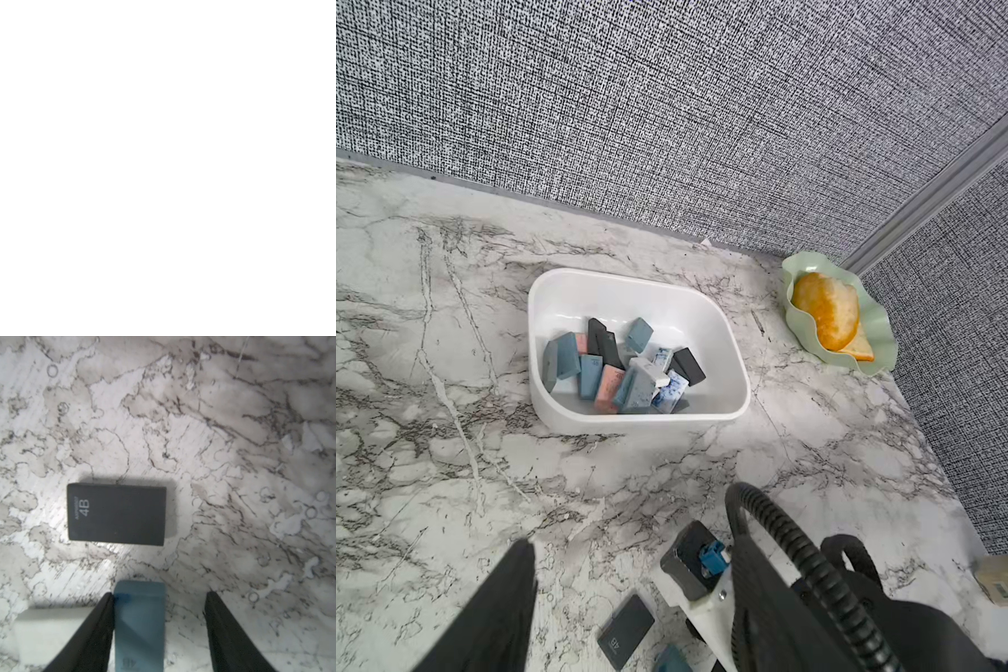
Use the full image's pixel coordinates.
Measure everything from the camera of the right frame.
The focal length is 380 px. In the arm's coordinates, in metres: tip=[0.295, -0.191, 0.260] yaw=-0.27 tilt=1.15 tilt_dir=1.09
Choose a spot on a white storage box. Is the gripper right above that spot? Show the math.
White storage box: at (630, 302)
Going straight down, the gripper lands at: (486, 611)
Error right in the image: about 0.100 m
Error up in the image: about 0.287 m
Image right, in the arm's axes = (cos(yaw), sin(yaw)) = (cos(-0.27), sin(-0.27)) = (0.964, -0.267)
Image up, in the arm's axes = (-sin(yaw), cos(yaw)) = (0.267, 0.964)
Move = error right * image right + error up * image up = 0.100 * (0.964, -0.267) + 0.287 * (0.267, 0.964) = (0.173, 0.250) m
New position = tip + move = (0.295, -0.191) + (0.173, 0.250) = (0.468, 0.059) m
Distance to move = sqrt(0.173^2 + 0.250^2) = 0.304 m
Lined up (within 0.02 m)? 0.304 >= 0.02, so no
